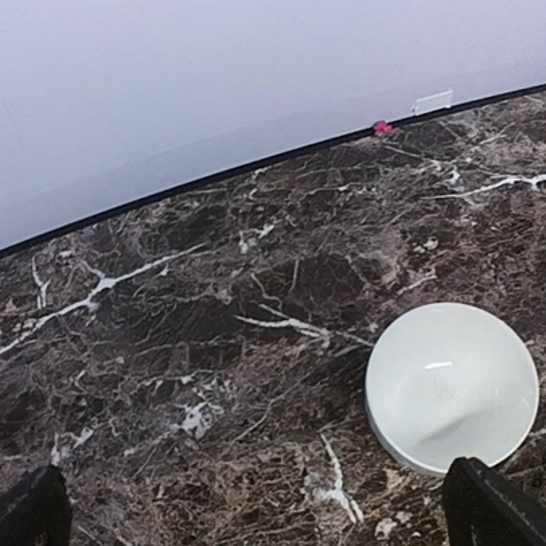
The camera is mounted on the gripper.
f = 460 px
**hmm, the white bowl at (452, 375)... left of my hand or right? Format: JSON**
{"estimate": "right"}

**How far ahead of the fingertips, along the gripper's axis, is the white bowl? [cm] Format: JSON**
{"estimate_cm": 15.8}

